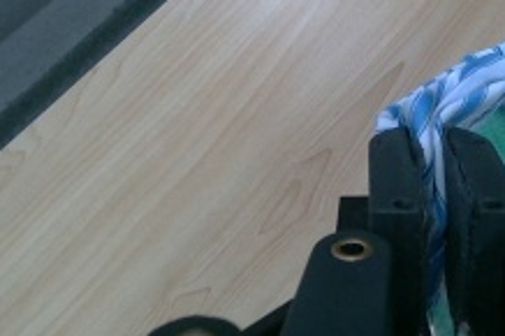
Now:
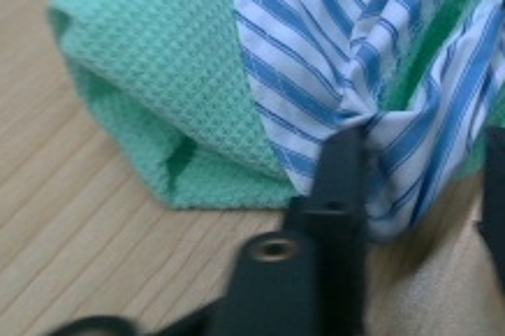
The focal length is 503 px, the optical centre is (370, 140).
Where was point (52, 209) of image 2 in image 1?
out of view
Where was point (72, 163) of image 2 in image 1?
out of view
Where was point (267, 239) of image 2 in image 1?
on the gripper
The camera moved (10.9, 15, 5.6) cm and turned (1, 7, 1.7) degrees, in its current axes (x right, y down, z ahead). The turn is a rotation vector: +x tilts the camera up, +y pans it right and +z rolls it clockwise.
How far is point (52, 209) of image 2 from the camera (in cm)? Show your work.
Same point in image 1: out of view, so can't triangulate
Estimated depth ≈ 13.5 cm
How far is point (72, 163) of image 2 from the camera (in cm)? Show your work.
Same point in image 1: out of view, so can't triangulate
Estimated depth ≈ 14.1 cm
